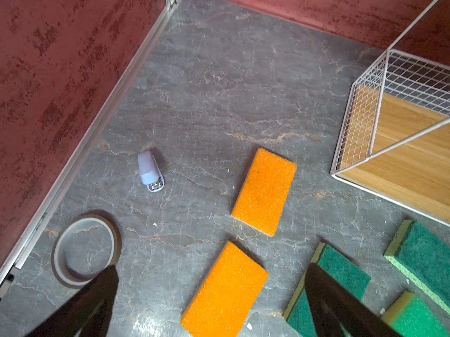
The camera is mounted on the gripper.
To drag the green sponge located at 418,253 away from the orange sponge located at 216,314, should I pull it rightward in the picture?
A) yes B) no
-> A
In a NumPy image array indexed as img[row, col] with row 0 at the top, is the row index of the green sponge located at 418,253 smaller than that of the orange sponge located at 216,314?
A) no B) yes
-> B
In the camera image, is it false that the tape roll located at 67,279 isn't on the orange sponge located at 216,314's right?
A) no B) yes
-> A
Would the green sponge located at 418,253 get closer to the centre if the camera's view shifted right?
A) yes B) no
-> A
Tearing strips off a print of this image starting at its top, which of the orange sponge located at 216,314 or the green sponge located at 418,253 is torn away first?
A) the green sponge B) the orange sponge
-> A
